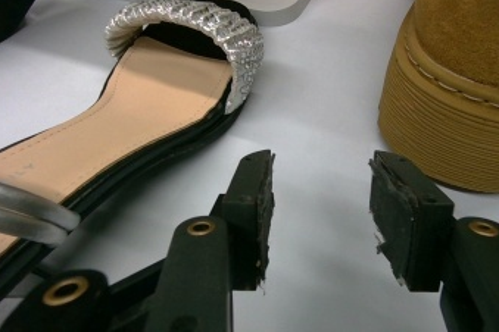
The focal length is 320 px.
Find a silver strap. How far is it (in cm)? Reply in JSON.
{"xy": [22, 215], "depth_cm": 8.7}
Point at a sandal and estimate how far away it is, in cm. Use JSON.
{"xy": [167, 106], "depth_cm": 16.1}
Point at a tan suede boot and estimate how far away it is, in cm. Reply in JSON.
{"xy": [492, 105], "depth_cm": 11.4}
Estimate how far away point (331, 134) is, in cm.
16.8
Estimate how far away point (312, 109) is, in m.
0.18
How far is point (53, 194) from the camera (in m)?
0.10
